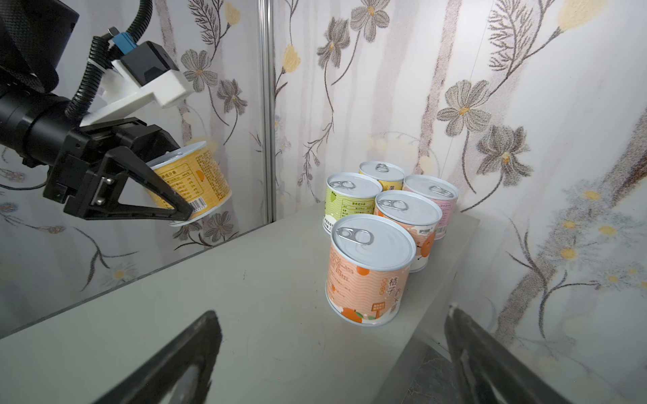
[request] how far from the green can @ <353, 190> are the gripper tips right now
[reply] Approximately 20.8 cm.
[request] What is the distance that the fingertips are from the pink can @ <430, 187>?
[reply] Approximately 27.5 cm.
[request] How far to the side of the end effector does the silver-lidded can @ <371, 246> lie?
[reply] 3.7 cm right.
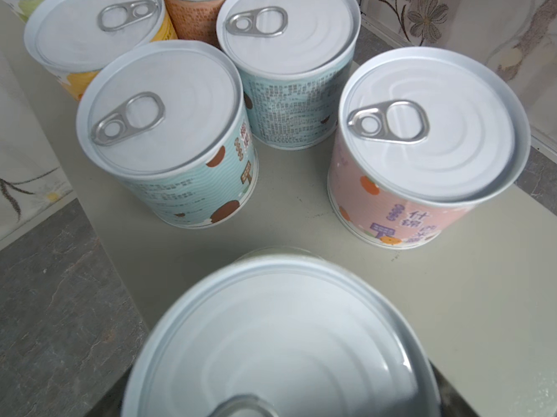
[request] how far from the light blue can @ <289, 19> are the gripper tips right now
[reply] Approximately 14.6 cm.
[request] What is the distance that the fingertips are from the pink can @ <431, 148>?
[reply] Approximately 9.1 cm.
